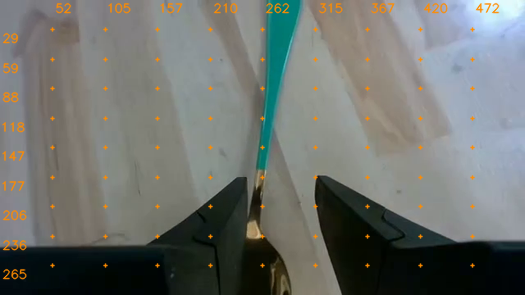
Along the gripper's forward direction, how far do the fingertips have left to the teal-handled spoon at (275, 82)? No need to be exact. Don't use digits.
five centimetres
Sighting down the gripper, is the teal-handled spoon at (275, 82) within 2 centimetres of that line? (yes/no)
no
